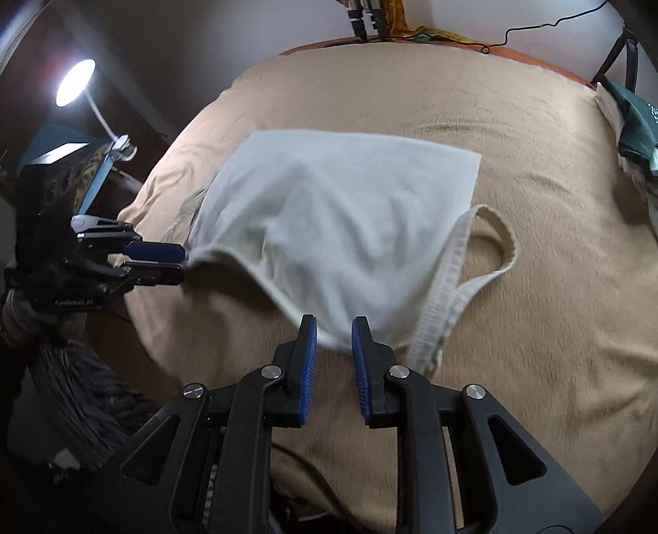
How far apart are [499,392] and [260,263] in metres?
0.16

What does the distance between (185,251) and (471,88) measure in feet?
1.10

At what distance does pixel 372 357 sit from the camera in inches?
3.26

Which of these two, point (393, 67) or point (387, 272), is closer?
point (387, 272)

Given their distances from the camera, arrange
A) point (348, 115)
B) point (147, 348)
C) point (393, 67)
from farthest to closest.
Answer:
point (393, 67), point (348, 115), point (147, 348)

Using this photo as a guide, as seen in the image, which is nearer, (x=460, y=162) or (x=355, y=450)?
(x=355, y=450)

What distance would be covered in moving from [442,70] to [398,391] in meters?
0.35

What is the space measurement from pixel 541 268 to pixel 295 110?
0.948ft

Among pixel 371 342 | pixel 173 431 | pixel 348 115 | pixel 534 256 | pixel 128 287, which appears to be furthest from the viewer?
pixel 348 115

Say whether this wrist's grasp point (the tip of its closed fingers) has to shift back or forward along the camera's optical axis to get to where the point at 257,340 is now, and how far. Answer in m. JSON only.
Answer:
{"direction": "forward", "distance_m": 0.020}

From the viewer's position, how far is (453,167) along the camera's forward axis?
0.15 m

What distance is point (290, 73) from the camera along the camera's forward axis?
1.154ft

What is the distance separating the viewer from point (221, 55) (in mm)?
595

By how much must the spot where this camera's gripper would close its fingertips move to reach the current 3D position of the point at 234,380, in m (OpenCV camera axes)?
(-0.062, 0.041, 0.012)

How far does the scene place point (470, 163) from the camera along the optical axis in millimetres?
146

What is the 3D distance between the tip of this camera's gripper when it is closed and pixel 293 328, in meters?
0.03

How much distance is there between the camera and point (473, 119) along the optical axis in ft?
0.58

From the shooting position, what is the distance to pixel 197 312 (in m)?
0.17

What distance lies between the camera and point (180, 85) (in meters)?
0.82

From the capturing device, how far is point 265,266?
0.502 ft

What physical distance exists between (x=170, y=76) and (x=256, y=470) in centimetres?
137.6

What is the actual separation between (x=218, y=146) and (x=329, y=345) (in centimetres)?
29.7

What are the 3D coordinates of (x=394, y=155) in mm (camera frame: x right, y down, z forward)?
(44, -71, 158)

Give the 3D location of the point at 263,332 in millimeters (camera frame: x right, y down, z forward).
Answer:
(-41, 46, 151)

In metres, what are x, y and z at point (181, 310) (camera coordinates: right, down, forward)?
(-0.122, 0.042, 0.181)

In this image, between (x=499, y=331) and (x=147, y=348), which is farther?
(x=147, y=348)

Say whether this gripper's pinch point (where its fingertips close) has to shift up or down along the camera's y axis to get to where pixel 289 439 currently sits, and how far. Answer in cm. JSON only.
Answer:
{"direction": "down", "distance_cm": 6.5}
